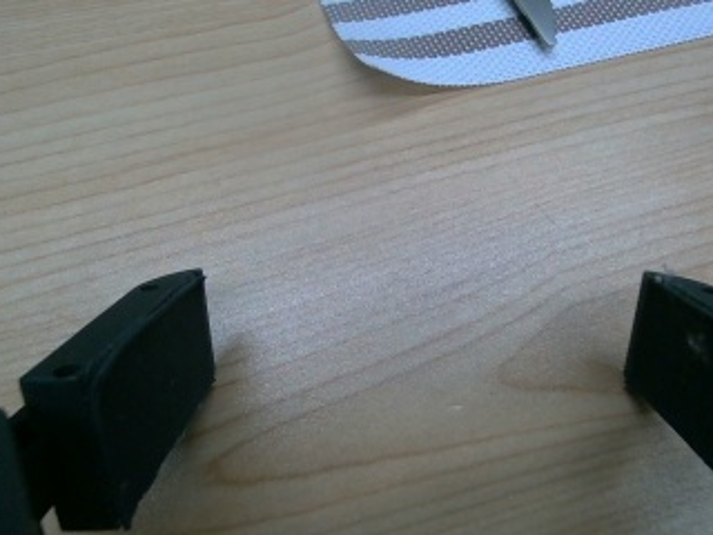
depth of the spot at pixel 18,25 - 15.4 centimeters
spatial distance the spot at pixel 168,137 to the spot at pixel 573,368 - 11.6 centimeters
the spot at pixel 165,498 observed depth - 9.2 centimeters
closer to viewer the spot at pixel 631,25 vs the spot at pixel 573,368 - The spot at pixel 573,368
